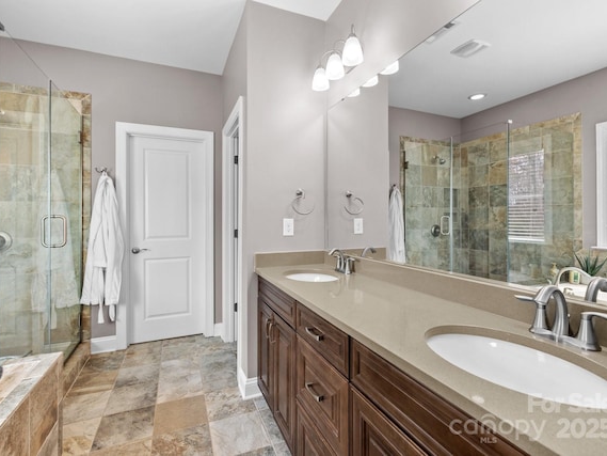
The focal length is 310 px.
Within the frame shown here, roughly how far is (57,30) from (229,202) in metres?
1.89

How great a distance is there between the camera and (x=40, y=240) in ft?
6.79

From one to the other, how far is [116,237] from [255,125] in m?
1.65

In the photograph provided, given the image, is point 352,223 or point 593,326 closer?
point 593,326

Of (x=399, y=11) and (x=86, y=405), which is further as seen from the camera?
(x=86, y=405)

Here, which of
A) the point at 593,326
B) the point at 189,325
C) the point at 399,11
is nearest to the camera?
the point at 593,326

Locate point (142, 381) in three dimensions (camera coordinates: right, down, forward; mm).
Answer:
(-1180, 1123, 2207)

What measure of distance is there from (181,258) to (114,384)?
3.95 feet

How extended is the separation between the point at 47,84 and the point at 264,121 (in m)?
1.63

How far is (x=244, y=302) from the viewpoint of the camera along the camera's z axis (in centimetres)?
208

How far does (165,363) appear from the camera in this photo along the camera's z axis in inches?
97.8

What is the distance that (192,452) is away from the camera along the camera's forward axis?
154 centimetres

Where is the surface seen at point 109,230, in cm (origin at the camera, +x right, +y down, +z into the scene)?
(-168, 2, 261)

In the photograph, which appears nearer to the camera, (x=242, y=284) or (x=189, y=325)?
(x=242, y=284)

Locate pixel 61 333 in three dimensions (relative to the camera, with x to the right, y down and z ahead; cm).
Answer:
(-188, 82, 232)

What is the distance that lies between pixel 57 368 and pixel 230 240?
5.87 feet

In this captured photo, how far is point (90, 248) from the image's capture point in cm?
258

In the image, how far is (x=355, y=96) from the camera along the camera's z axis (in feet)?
6.56

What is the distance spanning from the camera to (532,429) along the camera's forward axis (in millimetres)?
489

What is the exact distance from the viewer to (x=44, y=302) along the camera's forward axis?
212cm

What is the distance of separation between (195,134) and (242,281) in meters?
1.72

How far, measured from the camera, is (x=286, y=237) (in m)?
2.18

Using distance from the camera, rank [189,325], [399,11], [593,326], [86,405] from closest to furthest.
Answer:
[593,326] → [399,11] → [86,405] → [189,325]
